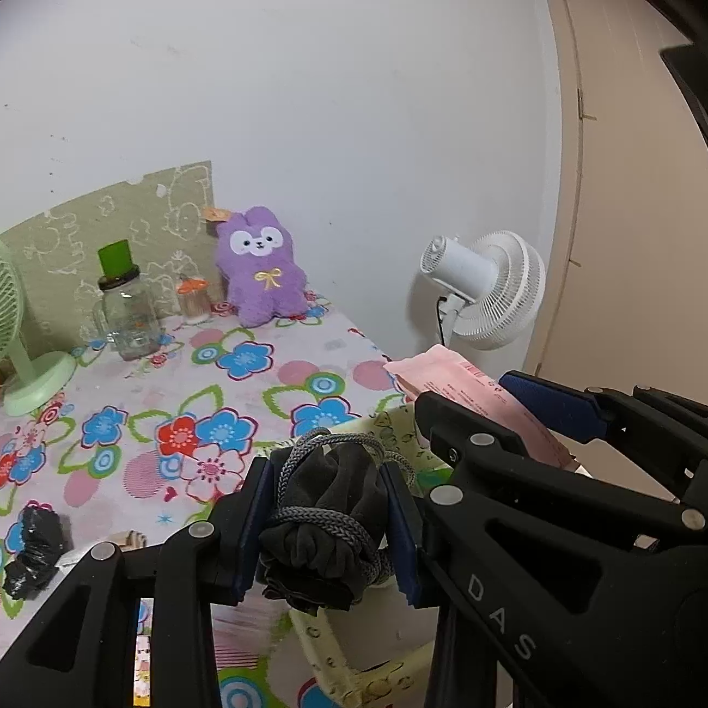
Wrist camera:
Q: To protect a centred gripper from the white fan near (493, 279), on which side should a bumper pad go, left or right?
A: Right
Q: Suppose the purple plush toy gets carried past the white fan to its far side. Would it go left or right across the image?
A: Right
